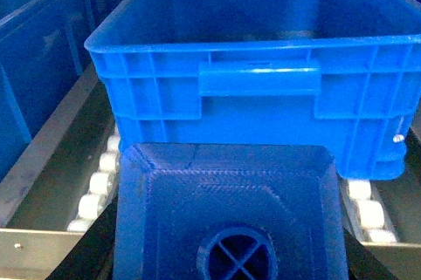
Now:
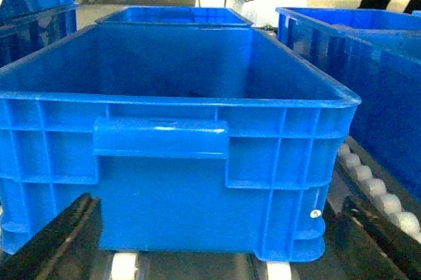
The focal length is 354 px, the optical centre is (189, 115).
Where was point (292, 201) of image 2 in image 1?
[376, 128]
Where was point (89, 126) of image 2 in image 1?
[194, 71]
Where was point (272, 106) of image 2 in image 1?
[364, 44]
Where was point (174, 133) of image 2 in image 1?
[270, 74]
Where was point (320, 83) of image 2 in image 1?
[410, 12]
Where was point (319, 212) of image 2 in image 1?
[401, 137]
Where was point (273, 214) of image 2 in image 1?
[358, 139]
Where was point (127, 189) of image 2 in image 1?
[225, 123]
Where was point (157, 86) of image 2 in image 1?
[227, 17]
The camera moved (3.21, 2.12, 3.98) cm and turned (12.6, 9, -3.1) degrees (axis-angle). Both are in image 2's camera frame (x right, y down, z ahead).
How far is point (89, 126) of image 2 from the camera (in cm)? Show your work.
Match in image 1: (194, 71)
Lens distortion: small
With the camera's turn undone = (194, 71) rotated by (-12.6, -9, 3.1) degrees = (138, 148)
Shift in x = 138 − 89 = 49 px
Pixels from centre = 138 − 189 = -51 px
Depth = (focal length × move right − pixels from centre × move ahead) ÷ shift = (354 × 3.21 − (-51) × 3.98) ÷ 49 = (1136.34 − (-202.98)) ÷ 49 = 1339.32 ÷ 49 = 27.3 cm
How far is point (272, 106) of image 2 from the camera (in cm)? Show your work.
Match in image 1: (364, 44)
Lens distortion: small
With the camera's turn undone = (364, 44) rotated by (-12.6, -9, 3.1) degrees = (298, 132)
Shift in x = 298 − 272 = 26 px
Pixels from centre = 298 − 189 = 109 px
Depth = (focal length × move right − pixels from centre × move ahead) ÷ shift = (354 × 3.21 − 109 × 3.98) ÷ 26 = (1136.34 − 433.82) ÷ 26 = 702.52 ÷ 26 = 27.0 cm
